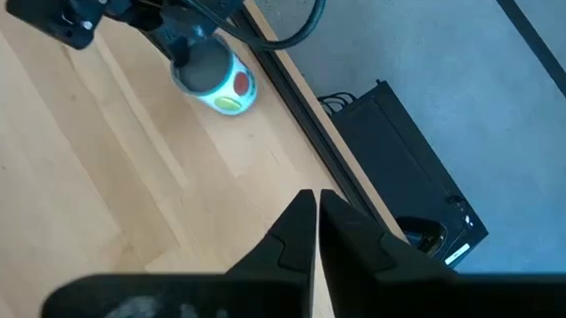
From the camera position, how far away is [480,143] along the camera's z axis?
137.7 cm

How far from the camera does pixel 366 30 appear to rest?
1.351 m

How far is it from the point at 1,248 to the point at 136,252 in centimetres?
14.7

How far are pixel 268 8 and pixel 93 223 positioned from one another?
116.8 cm

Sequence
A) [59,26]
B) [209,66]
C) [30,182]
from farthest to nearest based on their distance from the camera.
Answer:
[30,182] → [209,66] → [59,26]

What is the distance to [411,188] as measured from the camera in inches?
31.29

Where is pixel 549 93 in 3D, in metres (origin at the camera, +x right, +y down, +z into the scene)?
(1.179, -0.292, 1.440)

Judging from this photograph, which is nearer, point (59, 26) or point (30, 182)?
point (59, 26)

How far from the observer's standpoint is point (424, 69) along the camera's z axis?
1.370m

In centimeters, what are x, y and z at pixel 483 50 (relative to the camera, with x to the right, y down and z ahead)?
(87.7, -47.2, 141.4)

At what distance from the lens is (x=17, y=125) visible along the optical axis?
37.0 centimetres

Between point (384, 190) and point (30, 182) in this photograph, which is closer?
point (30, 182)

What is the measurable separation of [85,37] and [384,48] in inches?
52.24

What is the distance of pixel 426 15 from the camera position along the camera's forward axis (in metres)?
1.392

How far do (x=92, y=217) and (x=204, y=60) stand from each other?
0.224 m

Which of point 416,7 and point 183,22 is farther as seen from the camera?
point 416,7

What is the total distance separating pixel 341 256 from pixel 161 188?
0.347 metres

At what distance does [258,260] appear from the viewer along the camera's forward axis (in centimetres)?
6.1

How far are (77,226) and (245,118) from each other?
231 millimetres

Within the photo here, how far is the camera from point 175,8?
0.689ft

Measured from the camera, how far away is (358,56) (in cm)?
133.6

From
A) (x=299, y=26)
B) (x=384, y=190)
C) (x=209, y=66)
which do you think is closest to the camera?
(x=209, y=66)

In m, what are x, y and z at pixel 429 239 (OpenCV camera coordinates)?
(0.171, 0.093, 0.384)
